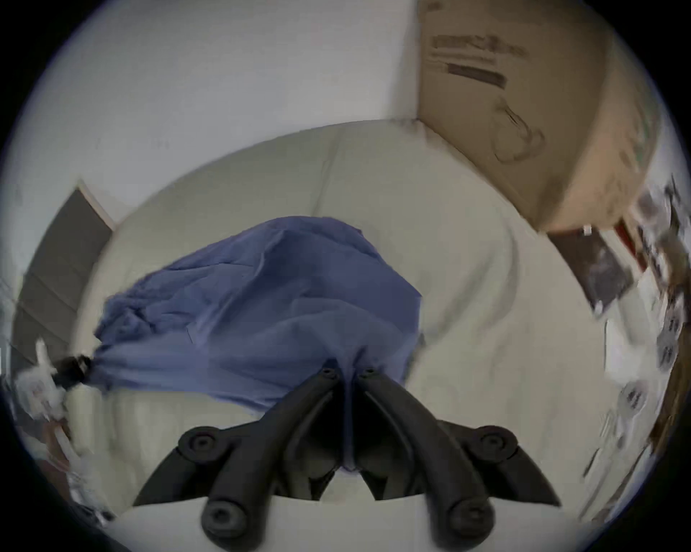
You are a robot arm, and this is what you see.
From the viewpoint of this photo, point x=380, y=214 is 27.3 cm away.
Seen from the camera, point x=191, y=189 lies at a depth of 44.5 cm.
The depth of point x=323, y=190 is 32.2 cm.
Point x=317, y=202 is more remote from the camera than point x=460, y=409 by 16.8 cm.
